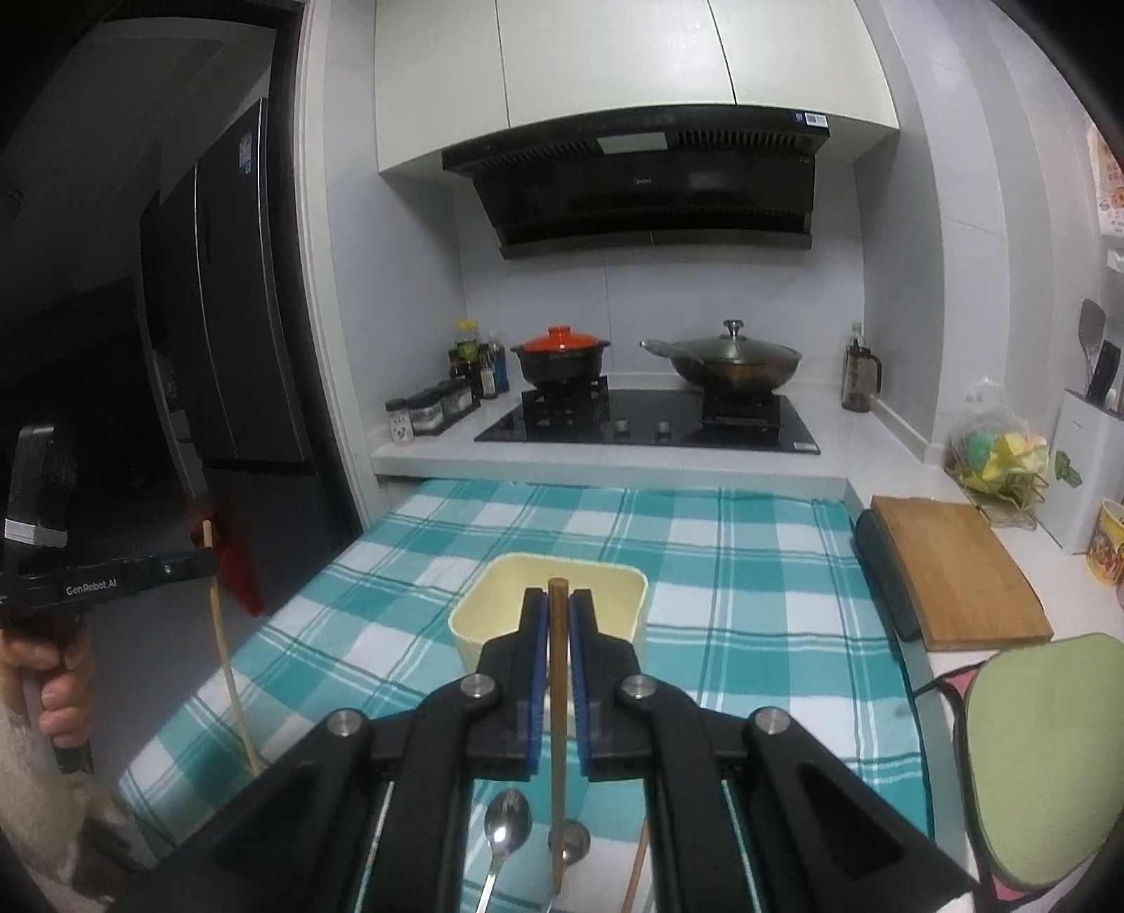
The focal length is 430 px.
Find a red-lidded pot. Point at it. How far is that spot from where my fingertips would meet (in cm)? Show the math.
Where the fingertips would meet: at (558, 604), depth ≈ 12.9 cm
Red-lidded pot: at (563, 356), depth ≈ 97.6 cm
Forward = object depth − fingertip depth = 97.6 − 12.9 = 84.7 cm
Right of the fingertips ≈ 1.9 cm
Down from the fingertips ≈ -33.8 cm
Total distance = √(forward² + right² + down²) = √(84.7² + 1.9² + (-33.8)²) = 91.2 cm
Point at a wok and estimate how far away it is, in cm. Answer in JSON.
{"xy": [728, 366], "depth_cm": 80.9}
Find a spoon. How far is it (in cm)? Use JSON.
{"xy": [509, 810], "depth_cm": 28.1}
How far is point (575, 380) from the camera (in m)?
1.029
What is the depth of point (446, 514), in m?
0.800
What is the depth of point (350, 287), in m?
0.849
